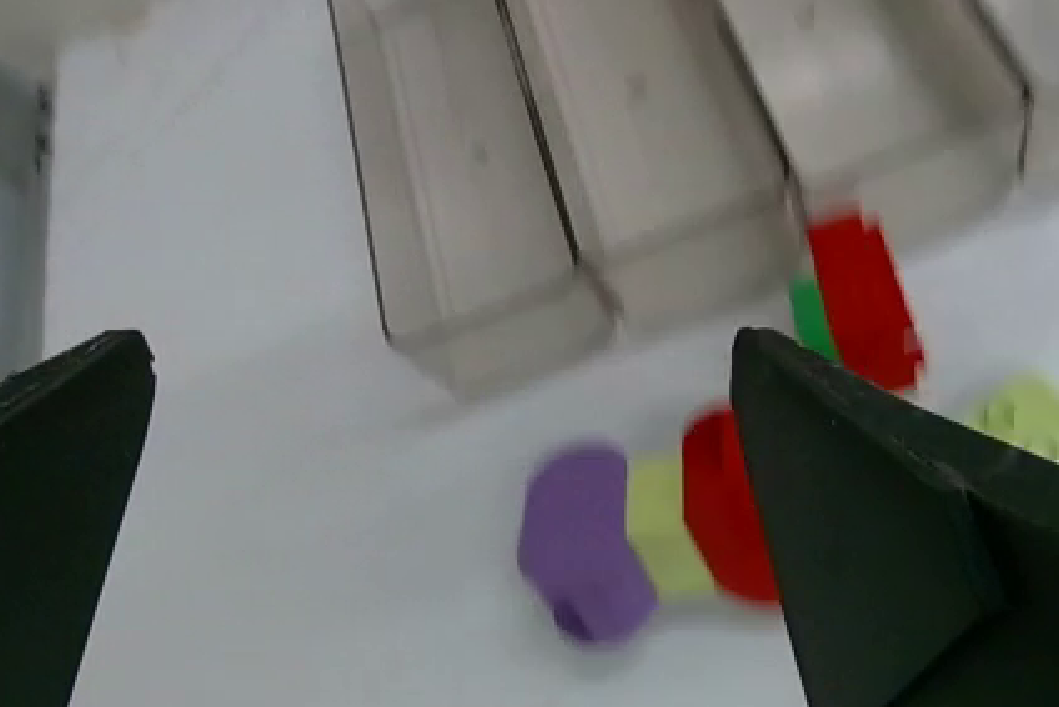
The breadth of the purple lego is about 3.6 cm.
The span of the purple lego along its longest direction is 6.5 cm.
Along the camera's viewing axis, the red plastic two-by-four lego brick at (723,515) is 29.5 cm out.
